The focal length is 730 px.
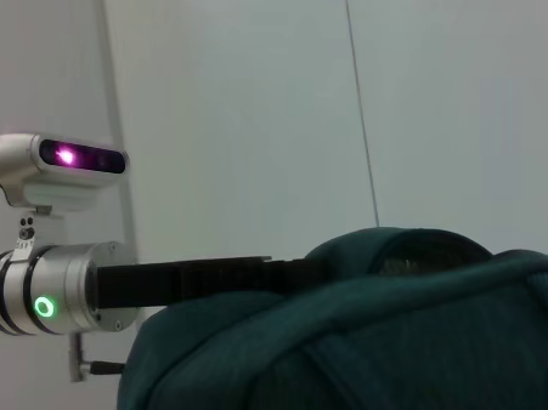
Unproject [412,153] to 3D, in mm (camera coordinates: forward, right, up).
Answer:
(784, 148, 55)

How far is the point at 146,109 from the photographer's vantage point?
1.391m

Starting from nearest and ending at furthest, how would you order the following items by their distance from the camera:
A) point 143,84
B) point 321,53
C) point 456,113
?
point 456,113
point 321,53
point 143,84

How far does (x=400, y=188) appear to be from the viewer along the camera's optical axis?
2.650ft

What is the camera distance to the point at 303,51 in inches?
36.49

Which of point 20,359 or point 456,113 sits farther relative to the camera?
point 20,359

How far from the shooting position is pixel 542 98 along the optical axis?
2.099 ft

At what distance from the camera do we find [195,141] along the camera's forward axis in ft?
4.029

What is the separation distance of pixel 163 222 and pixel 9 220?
320 millimetres

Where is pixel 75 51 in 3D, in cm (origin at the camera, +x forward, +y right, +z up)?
(151.7, -40.1, 31.1)

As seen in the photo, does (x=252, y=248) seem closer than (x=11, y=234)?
Yes

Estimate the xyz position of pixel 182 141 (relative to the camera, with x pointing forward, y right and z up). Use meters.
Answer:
(1.267, -0.156, 0.109)

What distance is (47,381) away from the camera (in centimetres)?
150.4

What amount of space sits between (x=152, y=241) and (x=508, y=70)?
0.931 meters

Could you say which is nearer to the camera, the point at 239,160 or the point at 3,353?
the point at 239,160

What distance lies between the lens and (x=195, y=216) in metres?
1.268

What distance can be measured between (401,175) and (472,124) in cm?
11.6

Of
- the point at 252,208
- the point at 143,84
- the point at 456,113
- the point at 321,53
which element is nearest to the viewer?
the point at 456,113

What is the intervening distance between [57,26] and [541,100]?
112.2 centimetres

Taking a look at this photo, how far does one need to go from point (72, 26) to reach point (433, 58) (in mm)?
982

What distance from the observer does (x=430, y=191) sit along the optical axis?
76.7 centimetres

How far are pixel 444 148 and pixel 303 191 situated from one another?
10.35 inches

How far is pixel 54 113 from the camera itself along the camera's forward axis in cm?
150.1
